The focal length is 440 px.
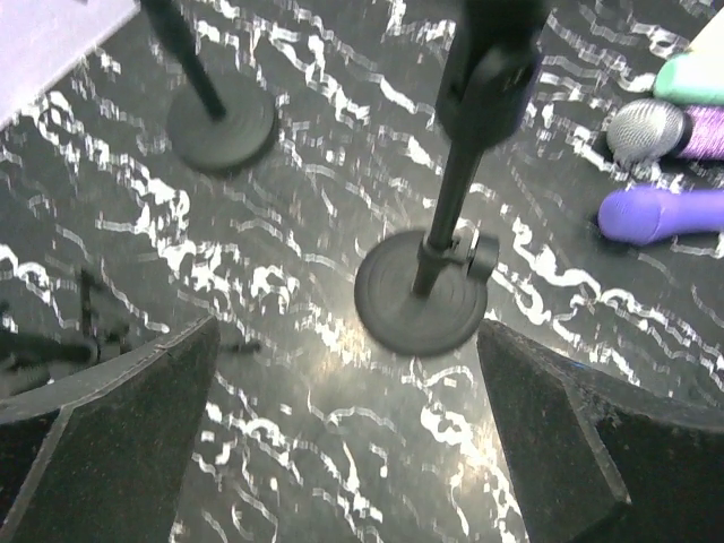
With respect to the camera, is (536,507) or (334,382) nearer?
(536,507)

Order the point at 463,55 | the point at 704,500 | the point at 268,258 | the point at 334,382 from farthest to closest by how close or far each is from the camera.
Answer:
1. the point at 268,258
2. the point at 334,382
3. the point at 463,55
4. the point at 704,500

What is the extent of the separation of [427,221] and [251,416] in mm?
233

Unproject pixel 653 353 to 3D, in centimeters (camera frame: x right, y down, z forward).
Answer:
(25.8, 6.7, 37.7)

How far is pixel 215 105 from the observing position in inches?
15.99

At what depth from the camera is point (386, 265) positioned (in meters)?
0.404

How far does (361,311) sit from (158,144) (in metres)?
0.265

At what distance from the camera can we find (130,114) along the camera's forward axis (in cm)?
45.1

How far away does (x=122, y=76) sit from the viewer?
463 millimetres

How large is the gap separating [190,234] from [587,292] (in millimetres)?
367

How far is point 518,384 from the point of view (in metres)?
0.115

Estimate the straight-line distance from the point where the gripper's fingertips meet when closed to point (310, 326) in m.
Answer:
0.247

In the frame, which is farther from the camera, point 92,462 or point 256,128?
point 256,128

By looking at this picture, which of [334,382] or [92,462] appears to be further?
[334,382]

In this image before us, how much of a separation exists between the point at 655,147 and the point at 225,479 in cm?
46.6

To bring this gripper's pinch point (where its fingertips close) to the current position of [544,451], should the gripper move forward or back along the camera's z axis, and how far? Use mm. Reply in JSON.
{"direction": "back", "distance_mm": 49}

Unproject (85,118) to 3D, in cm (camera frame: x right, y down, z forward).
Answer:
(-27.7, -16.2, 45.2)

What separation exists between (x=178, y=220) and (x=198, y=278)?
0.063m

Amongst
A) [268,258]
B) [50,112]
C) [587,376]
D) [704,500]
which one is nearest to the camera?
[704,500]

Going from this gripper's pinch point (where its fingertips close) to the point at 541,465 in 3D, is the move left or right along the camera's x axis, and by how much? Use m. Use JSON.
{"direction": "right", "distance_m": 0.045}

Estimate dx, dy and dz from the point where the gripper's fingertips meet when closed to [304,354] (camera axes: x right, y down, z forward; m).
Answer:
(-0.041, 0.051, 0.237)

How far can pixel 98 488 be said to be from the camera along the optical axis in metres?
0.080

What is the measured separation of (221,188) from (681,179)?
0.439 metres

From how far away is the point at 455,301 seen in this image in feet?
1.291

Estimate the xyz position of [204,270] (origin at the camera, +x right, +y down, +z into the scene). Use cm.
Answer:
(-13.8, -0.4, 40.8)

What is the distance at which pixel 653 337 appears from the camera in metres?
0.381

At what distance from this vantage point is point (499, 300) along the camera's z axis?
393 millimetres
